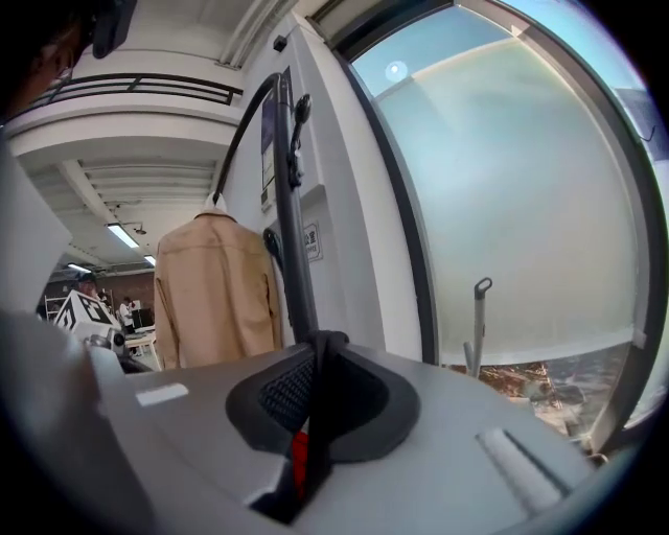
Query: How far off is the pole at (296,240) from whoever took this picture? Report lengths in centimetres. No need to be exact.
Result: Somewhere near 15 cm.
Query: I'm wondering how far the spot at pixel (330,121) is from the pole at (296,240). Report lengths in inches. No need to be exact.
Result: About 17 in, straight-line.
